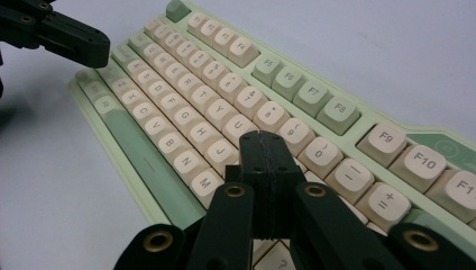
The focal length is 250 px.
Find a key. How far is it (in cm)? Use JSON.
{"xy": [419, 165], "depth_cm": 11.5}
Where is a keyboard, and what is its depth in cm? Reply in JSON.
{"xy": [195, 86], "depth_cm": 17.7}
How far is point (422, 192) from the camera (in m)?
0.12
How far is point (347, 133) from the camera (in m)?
0.14
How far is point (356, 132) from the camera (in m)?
0.14
